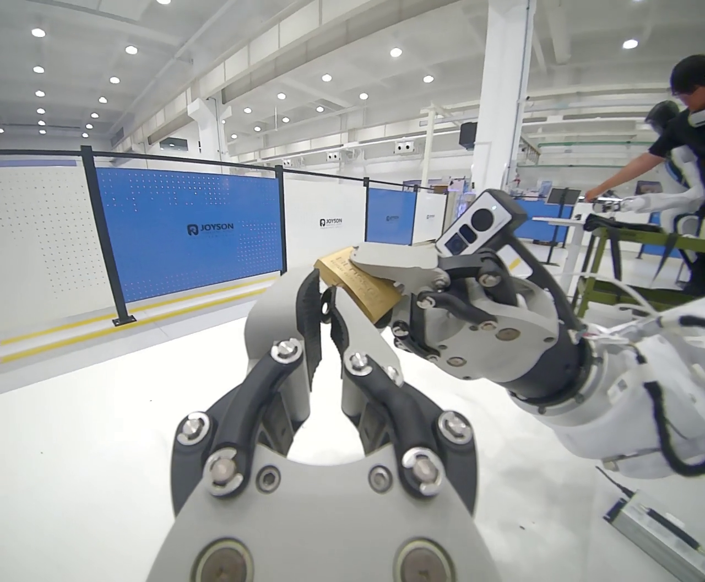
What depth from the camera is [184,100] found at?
6208mm

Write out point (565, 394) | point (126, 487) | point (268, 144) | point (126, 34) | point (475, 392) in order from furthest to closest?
point (268, 144), point (126, 34), point (475, 392), point (126, 487), point (565, 394)

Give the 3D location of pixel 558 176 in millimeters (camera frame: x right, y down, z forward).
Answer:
(4385, -2305, 4873)

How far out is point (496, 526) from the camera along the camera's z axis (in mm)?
210

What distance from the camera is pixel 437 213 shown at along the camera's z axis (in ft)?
16.840

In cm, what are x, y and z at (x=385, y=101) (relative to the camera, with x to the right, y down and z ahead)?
(117.6, -440.4, 584.5)

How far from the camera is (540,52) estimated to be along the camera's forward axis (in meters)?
4.029

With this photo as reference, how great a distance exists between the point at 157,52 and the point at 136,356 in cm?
766.2

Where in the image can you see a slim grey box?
(652, 524)

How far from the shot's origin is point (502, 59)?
3.338 metres

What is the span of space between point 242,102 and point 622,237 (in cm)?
812.4

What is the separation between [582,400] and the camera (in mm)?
150

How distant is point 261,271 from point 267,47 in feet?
18.142

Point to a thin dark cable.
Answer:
(623, 489)

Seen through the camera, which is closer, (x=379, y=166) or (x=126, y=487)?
(x=126, y=487)

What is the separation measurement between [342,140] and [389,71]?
1.723 metres

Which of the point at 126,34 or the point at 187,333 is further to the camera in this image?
the point at 126,34

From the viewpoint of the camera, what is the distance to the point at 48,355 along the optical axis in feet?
4.498

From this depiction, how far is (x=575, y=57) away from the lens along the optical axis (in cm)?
402.1
